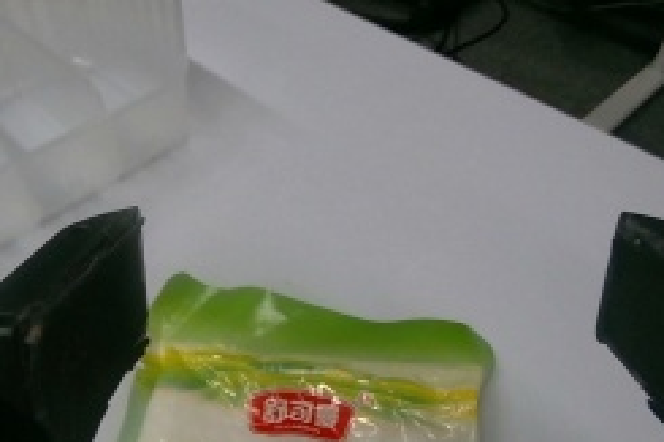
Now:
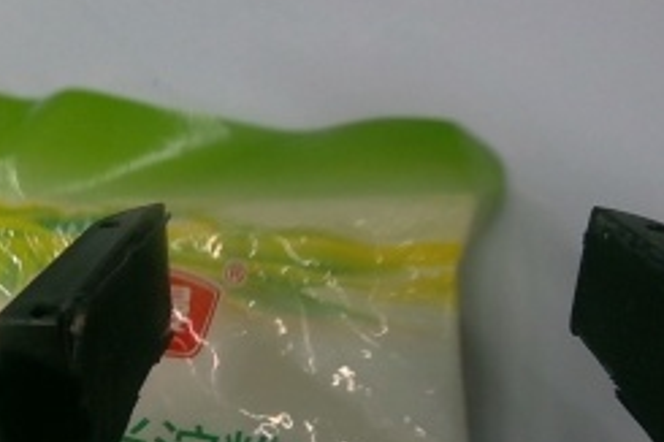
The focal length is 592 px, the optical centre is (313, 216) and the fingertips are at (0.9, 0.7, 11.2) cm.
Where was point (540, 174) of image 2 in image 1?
[516, 361]
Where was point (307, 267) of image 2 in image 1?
[400, 398]
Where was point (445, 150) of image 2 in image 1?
[463, 340]
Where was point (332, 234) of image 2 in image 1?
[412, 385]
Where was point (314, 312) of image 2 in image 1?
[406, 421]
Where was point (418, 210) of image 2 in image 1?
[454, 372]
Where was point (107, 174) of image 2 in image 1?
[280, 339]
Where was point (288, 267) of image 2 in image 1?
[390, 397]
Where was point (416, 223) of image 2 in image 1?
[454, 379]
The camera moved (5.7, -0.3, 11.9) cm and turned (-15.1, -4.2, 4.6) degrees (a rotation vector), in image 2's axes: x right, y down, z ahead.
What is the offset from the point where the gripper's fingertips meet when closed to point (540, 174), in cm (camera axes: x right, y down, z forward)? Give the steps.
Same point in image 1: (516, 361)
Lens distortion: small
Without the rotation = (516, 361) rotated by (15.1, 4.2, -4.6) degrees = (565, 186)
Parallax in x = 565 - 540 = 25 px
Pixels from centre = 565 - 313 = 252 px
Depth = (focal length · move right - pixels from centre · move ahead) / parallax = (592 · 5.7 - 252 · 11.9) / 25 = (3374.4 - 2998.8) / 25 = 375.6 / 25 = 15.0 cm
Right of the camera = (x - centre x) · depth / focal length = (540 - 313) · 15.0 / 592 = 5.8 cm
Down from the camera = (y - centre y) · depth / focal length = (174 - 216) · 15.0 / 592 = -1.1 cm
From the fingertips = (right, down, depth) - fingertips = (5.8, -1.1, 15.0) - (0.9, 0.7, 11.2) = (4.9, -1.8, 3.8) cm
Between the fingers? no
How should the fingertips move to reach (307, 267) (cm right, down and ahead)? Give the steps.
Same point in image 1: (400, 398)
Lens distortion: small
Without the rotation = (400, 398) rotated by (15.1, 4.2, -4.6) degrees = (448, 229)
Parallax in x = 448 - 307 = 141 px
Pixels from centre = 448 - 313 = 135 px
Depth = (focal length · move right - pixels from centre · move ahead) / parallax = (592 · 5.7 - 135 · 11.9) / 141 = (3374.4 - 1606.5) / 141 = 1767.9 / 141 = 12.5 cm
Right of the camera = (x - centre x) · depth / focal length = (307 - 313) · 12.5 / 592 = -0.1 cm
Down from the camera = (y - centre y) · depth / focal length = (267 - 216) · 12.5 / 592 = 1.1 cm
From the fingertips = (right, down, depth) - fingertips = (-0.1, 1.1, 12.5) - (0.9, 0.7, 11.2) = (-1.0, 0.4, 1.3) cm
Between the fingers? maybe
